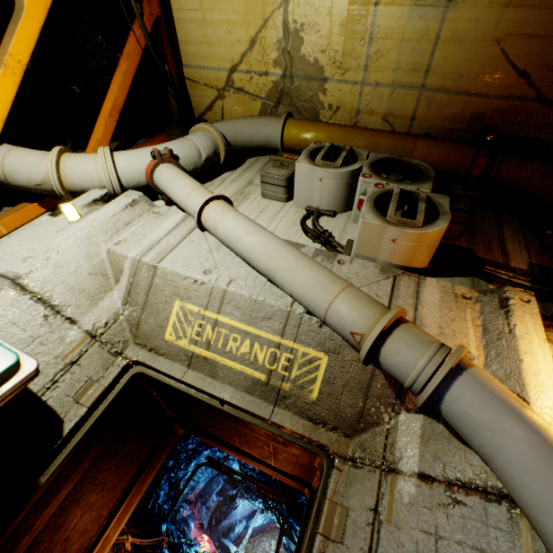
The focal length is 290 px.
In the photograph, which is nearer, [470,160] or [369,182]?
[369,182]

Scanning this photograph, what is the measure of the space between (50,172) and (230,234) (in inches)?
91.4

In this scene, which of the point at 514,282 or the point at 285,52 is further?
the point at 285,52

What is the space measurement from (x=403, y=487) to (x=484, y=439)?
0.66m

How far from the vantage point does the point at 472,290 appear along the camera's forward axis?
8.31ft

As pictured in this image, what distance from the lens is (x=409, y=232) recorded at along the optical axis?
2610mm

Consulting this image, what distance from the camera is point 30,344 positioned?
93.6 inches

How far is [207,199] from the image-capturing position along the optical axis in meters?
2.95

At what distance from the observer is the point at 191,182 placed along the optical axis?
3.28 meters

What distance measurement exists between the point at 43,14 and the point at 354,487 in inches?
221

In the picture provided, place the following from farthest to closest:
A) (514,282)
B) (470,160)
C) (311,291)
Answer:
(470,160) > (514,282) > (311,291)

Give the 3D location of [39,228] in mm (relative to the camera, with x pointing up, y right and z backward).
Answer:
(497, -2442, -2982)

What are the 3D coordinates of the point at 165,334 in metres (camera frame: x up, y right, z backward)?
(-0.54, -1.04, -2.70)

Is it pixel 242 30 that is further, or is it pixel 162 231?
pixel 242 30

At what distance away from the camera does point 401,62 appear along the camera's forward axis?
4079 mm

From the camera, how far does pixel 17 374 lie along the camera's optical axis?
6.40 ft

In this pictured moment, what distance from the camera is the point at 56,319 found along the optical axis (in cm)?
254

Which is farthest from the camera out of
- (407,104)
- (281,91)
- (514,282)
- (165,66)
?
(165,66)

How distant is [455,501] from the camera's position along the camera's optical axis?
63.1 inches

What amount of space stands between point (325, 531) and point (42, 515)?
2118mm

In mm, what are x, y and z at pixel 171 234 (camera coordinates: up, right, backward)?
(454, -1129, -3114)

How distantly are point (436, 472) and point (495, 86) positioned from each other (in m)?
4.78

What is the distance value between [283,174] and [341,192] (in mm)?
833
